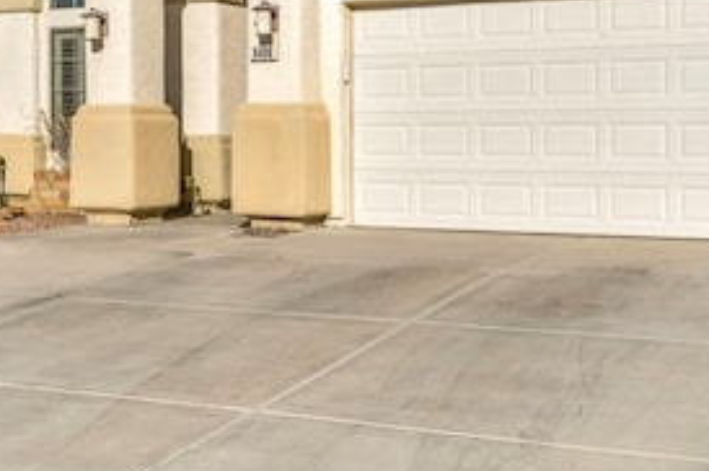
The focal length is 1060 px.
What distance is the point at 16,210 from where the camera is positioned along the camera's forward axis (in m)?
14.5

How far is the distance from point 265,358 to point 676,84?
5578 millimetres

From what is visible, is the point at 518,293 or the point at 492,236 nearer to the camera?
the point at 518,293

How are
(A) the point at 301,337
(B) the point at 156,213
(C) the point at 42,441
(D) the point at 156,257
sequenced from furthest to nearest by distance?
(B) the point at 156,213 → (D) the point at 156,257 → (A) the point at 301,337 → (C) the point at 42,441

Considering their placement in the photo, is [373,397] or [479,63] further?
[479,63]

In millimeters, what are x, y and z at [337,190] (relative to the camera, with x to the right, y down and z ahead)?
(-177, -516, 11949)

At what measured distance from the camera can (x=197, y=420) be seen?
5637 millimetres

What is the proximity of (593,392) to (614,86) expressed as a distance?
5.55m

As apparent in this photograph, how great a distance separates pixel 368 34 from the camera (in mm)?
11827

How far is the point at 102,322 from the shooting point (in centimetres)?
775

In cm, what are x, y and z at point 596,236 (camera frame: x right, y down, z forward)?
(244, 1, 1058)

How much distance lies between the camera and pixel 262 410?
5.71 m

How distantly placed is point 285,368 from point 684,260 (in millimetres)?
4227

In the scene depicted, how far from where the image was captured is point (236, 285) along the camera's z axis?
866 cm

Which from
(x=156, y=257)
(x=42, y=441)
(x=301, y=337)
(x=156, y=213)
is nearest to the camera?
(x=42, y=441)

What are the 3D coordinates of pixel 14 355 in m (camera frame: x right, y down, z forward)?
(-2.15, 0.75, 7.06)

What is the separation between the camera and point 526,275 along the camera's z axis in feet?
28.1

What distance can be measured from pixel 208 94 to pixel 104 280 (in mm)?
5597

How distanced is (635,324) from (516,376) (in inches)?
51.6

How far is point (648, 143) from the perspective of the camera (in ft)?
33.9

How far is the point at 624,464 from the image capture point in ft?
15.4

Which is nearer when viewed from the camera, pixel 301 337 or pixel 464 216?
pixel 301 337

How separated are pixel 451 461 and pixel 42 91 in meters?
12.6
